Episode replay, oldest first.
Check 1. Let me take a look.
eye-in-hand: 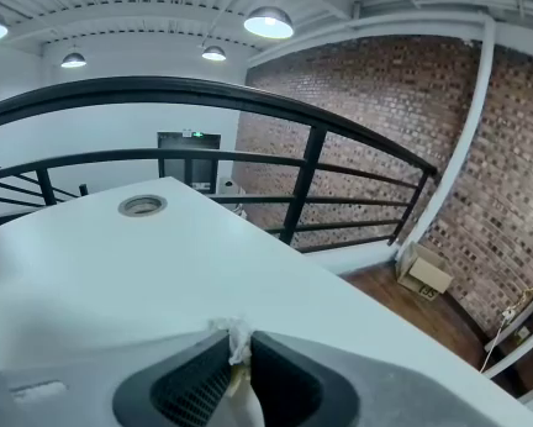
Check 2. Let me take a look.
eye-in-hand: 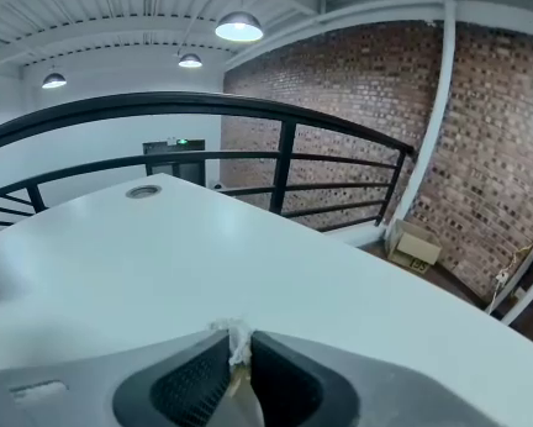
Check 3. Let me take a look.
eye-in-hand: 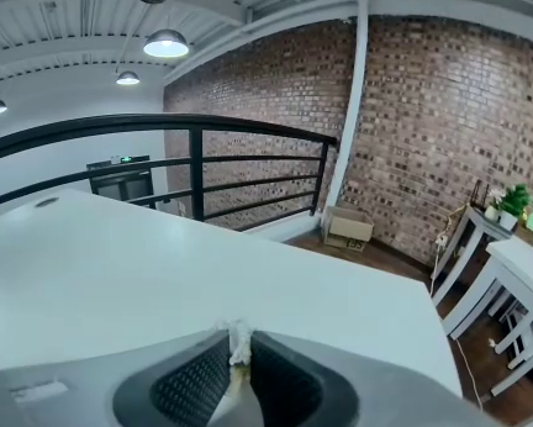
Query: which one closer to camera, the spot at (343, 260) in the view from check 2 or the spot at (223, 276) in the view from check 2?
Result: the spot at (223, 276) in the view from check 2
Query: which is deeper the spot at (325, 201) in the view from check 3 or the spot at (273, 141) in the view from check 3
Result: the spot at (273, 141) in the view from check 3
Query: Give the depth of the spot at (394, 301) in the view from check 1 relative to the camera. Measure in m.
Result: 1.25 m
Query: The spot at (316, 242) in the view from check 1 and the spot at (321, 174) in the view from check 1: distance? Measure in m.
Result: 1.09 m
